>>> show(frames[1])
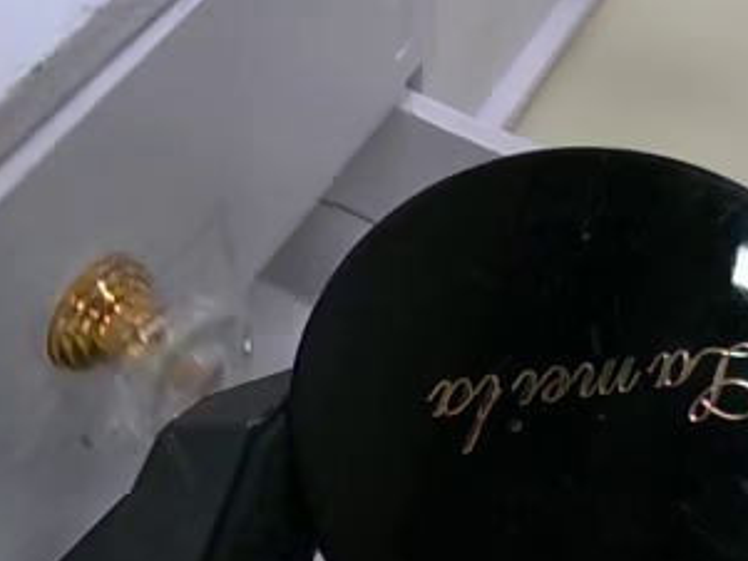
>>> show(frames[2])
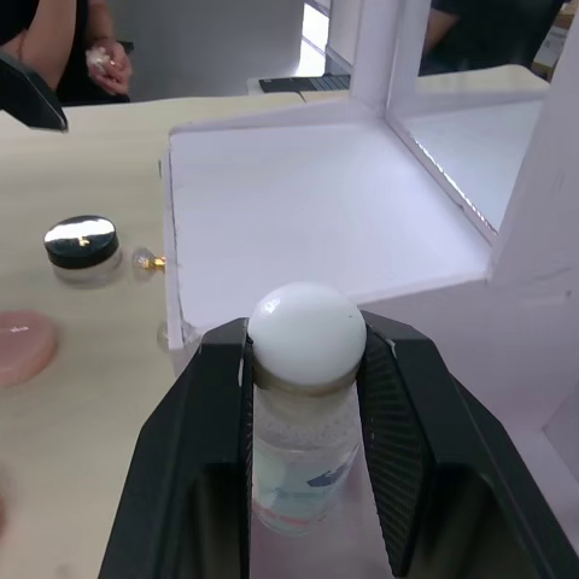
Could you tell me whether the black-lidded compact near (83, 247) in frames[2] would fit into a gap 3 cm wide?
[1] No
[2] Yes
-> 1
